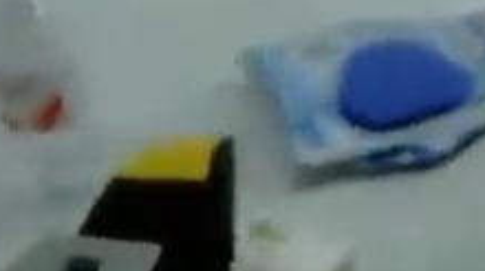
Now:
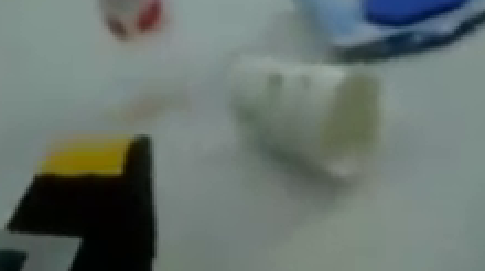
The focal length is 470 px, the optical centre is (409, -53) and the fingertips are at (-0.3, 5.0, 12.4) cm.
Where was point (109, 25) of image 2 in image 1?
out of view
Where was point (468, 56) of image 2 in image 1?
[462, 182]
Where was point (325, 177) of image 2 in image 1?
out of view
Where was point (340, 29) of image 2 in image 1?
[308, 131]
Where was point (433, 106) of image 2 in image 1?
[418, 256]
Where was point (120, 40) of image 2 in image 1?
[10, 131]
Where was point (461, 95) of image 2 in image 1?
[451, 248]
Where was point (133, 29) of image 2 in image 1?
[26, 124]
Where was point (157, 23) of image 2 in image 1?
[59, 120]
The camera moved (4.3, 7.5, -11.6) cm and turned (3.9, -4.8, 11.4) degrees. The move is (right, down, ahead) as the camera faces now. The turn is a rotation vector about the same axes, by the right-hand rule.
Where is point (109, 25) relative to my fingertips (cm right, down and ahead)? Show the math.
Match in image 1: out of view, so can't triangulate
Depth by eye ≈ 27.8 cm
Right of the camera ≈ -21.1 cm
Down from the camera ≈ 5.5 cm
From the fingertips = (right, down, depth) − fingertips = (-21.1, 5.5, 27.8) − (-0.3, 5.0, 12.4) = (-20.8, 0.5, 15.4) cm
Between the fingers? no
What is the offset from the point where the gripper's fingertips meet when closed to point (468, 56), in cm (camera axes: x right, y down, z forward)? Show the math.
Match in image 1: (462, 182)
Lens distortion: too large to triangulate
Depth by eye ≈ 38.3 cm
Right of the camera ≈ 4.9 cm
Down from the camera ≈ 9.1 cm
From the fingertips = (right, down, depth) − fingertips = (4.9, 9.1, 38.3) − (-0.3, 5.0, 12.4) = (5.2, 4.1, 25.9) cm
Between the fingers? no
